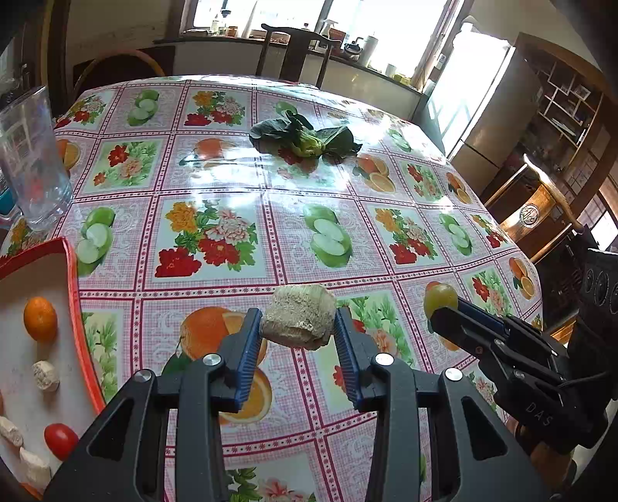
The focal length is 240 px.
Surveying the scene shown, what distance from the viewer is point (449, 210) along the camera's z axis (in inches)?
14.53

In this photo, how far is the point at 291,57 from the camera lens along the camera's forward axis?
101.6cm

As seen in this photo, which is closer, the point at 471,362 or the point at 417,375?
the point at 417,375

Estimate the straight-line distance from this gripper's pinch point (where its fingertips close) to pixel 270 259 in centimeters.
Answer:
9.3

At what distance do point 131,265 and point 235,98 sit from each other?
0.32 m

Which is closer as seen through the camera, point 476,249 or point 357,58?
point 476,249

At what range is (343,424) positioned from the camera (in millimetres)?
143

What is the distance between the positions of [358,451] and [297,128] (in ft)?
1.30

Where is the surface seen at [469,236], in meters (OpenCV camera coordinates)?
(0.301, -0.029, 0.333)

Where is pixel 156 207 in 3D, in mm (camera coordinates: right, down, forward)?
(-146, -47, 214)

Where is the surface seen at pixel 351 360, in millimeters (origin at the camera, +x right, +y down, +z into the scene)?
(20, 40, 80)

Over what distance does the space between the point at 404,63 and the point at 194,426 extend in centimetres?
202.5

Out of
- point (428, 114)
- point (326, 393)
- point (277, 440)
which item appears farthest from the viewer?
point (428, 114)

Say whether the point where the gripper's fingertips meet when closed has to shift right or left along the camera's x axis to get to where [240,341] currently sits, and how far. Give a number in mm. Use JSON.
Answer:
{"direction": "left", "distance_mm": 23}

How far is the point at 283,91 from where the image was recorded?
0.38m

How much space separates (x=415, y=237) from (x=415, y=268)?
0.06 meters

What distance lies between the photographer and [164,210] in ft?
0.70

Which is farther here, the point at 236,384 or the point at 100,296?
the point at 100,296

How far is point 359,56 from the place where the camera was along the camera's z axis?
115.3 cm

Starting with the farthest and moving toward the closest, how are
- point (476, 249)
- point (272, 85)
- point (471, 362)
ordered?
point (272, 85)
point (476, 249)
point (471, 362)

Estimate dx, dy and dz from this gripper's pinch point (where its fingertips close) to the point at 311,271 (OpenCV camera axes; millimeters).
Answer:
(14, -18, 90)

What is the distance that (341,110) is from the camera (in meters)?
0.43

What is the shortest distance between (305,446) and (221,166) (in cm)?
30.2

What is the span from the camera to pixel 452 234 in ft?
1.09

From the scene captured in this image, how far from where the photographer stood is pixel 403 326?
0.687 feet

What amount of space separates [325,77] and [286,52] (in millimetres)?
329

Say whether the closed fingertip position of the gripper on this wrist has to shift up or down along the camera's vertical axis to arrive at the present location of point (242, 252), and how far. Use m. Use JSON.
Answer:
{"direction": "up", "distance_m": 0.035}
